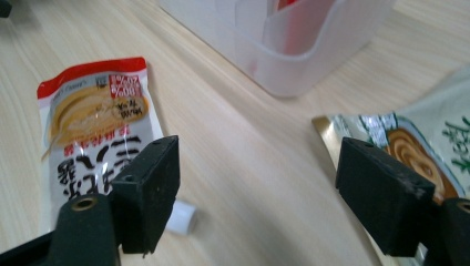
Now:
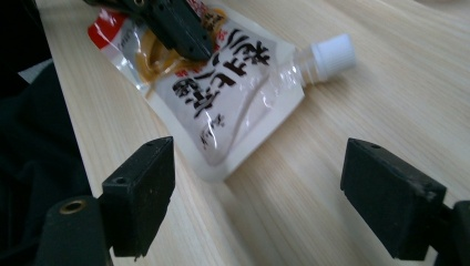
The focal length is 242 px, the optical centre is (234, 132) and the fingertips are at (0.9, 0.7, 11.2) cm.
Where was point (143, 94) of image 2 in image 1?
[41, 154]
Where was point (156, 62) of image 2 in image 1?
[61, 125]
